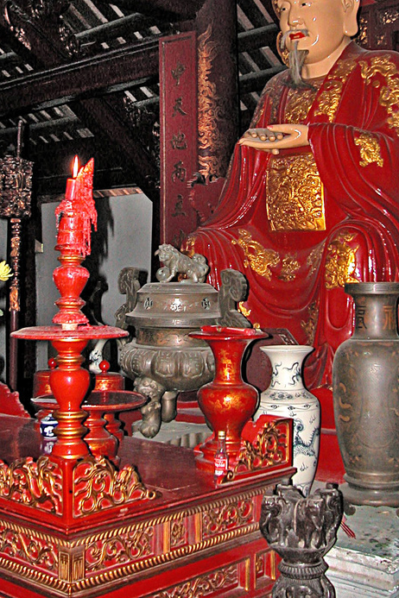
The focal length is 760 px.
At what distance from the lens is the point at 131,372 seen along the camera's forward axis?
2.79 metres

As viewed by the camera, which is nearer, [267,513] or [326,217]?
[267,513]

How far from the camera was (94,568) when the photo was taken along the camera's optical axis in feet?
4.93

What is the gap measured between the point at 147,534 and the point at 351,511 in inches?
39.1

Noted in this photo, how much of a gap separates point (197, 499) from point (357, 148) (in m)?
1.97

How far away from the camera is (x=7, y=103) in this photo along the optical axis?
5236 millimetres

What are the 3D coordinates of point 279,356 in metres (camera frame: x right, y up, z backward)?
(0.24, -0.17, -2.36)

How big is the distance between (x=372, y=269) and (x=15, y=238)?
106 inches

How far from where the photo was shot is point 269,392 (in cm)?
238

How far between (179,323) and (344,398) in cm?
62

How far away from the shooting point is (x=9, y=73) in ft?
26.3

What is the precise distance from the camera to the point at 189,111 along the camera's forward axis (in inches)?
161

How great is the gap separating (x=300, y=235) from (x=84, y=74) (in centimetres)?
211

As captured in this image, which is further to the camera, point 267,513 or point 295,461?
point 295,461

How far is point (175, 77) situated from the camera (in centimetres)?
410

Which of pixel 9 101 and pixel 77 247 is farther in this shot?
pixel 9 101

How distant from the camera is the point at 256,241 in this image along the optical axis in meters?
3.45

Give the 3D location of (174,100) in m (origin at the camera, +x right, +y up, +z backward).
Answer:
(-0.13, 1.09, -4.12)

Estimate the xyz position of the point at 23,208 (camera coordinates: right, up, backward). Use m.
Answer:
(-1.16, 0.60, -4.96)

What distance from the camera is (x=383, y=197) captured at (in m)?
3.20

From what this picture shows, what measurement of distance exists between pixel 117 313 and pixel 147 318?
1.08 feet

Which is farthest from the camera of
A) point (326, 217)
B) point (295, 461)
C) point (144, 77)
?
point (144, 77)

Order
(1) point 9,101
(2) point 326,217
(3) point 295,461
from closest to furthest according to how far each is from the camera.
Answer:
(3) point 295,461 → (2) point 326,217 → (1) point 9,101
